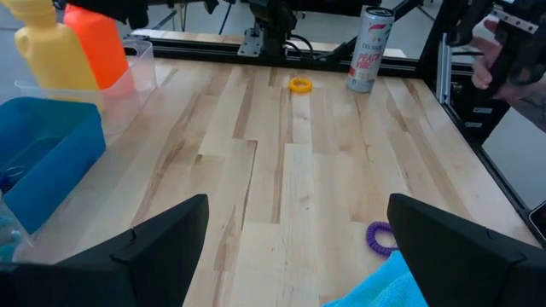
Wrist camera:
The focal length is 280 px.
Prompt: For someone facing the lens head-on, which arm, left or right, would have to reach across their body to touch the teal cloth at x=389, y=289?
Response: right

Prompt: Sweeping your eyes across from the right edge, would the yellow bottle at x=48, y=45 be seen after or before the midpoint?
Response: after

Prompt: Is the yellow bottle at x=48, y=45 in the direction the gripper goes when it moves right in the camera image?
Response: no

